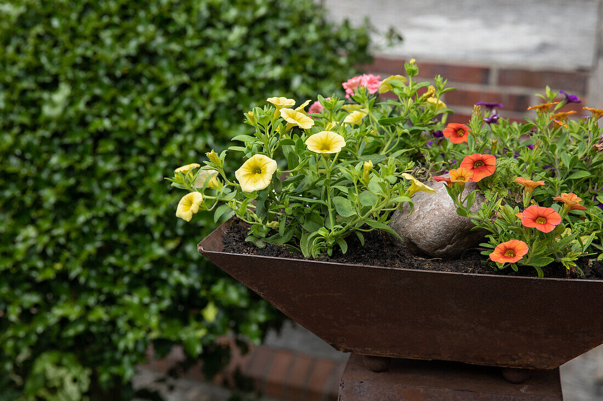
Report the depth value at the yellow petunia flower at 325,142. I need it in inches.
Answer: Roughly 24.1 in
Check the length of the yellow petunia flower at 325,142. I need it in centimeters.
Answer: Roughly 3.1 cm
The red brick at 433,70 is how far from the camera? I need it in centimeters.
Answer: Roughly 127.2 cm
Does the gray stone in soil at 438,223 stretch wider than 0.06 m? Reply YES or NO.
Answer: YES
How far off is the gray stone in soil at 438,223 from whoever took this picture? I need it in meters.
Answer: Roughly 0.643 m
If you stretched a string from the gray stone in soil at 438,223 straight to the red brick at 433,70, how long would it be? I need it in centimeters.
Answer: Roughly 68.0 cm
